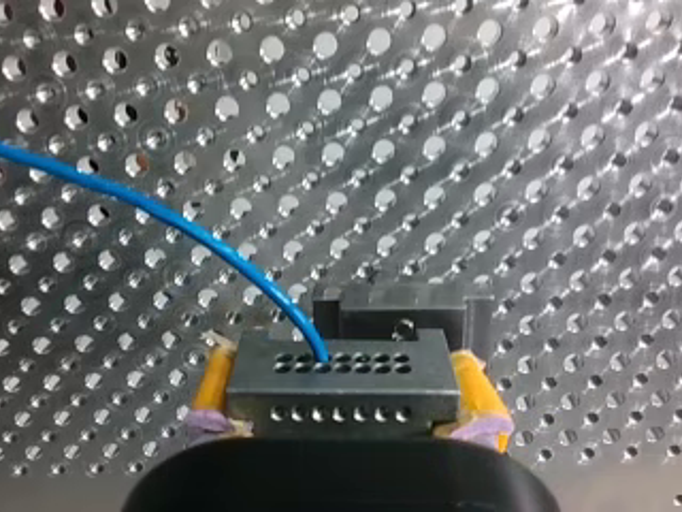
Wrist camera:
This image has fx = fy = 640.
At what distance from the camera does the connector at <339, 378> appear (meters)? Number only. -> 0.127
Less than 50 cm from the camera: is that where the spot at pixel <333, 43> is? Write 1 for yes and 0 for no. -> 1
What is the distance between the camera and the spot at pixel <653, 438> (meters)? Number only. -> 0.300
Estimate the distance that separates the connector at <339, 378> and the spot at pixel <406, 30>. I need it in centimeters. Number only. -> 15.5
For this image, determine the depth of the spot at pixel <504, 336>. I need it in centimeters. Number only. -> 28.2
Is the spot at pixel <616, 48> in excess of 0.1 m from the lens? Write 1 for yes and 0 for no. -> 1
